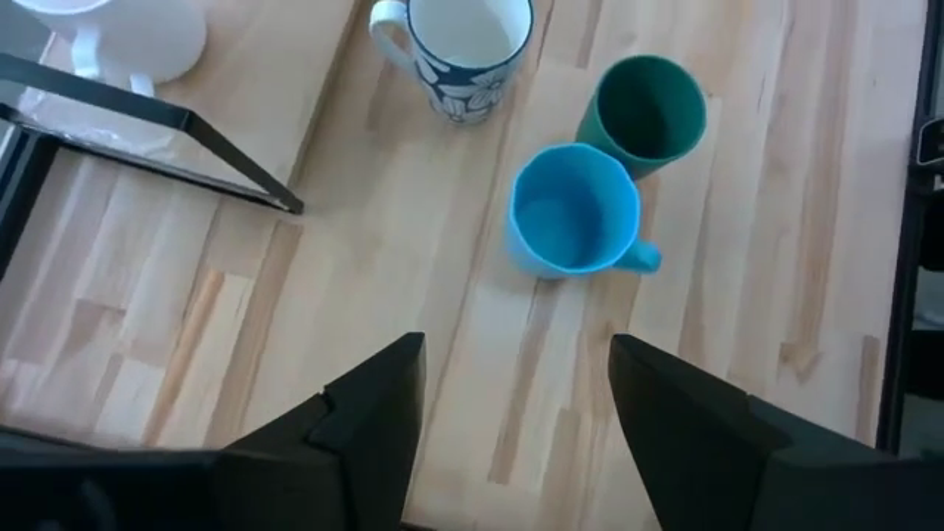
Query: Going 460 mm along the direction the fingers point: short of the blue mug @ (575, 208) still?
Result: No.
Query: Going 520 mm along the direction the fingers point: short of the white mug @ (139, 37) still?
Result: No.
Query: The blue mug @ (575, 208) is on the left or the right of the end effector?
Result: Right.
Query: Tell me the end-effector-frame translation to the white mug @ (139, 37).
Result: Left 22.4 cm, then up 9.1 cm, then forward 23.3 cm.
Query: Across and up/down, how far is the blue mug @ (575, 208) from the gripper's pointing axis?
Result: Right 7.1 cm, then down 3.2 cm.
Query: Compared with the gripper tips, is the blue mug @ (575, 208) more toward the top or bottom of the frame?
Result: Top.
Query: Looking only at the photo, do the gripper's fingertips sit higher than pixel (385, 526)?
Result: Yes.
